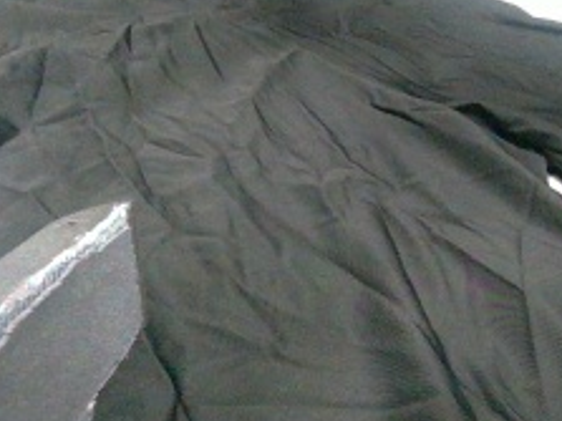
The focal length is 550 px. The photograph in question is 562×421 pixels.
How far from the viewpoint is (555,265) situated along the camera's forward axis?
194 mm

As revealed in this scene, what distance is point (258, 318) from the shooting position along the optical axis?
17.7 cm

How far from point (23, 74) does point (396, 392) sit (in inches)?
8.30

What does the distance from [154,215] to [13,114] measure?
3.26 inches

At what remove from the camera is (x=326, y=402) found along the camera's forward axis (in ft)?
0.521

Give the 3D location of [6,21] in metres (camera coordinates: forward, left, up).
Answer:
(0.295, 0.138, 0.096)

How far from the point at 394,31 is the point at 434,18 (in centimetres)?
3.9

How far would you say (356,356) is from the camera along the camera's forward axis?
0.169 meters

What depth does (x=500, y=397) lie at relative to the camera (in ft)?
0.525

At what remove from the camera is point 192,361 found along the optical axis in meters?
0.166

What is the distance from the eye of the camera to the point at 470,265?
19.5cm

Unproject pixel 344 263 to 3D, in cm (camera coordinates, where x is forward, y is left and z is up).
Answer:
(19.4, -2.3, -1.9)

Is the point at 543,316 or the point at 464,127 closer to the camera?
the point at 543,316

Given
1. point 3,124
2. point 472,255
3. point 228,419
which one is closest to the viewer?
point 228,419

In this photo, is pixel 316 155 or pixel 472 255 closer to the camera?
pixel 472 255

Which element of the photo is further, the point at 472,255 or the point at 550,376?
the point at 472,255

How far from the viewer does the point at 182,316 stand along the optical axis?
0.177 m

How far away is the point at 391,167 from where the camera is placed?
232 mm

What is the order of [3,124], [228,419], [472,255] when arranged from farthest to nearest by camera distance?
[3,124] > [472,255] > [228,419]

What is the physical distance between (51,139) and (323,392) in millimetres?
149

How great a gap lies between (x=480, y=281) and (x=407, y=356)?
0.043m

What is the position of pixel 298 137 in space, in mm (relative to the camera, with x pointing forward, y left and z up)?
(243, -9, 32)

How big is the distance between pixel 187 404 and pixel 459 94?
0.201m
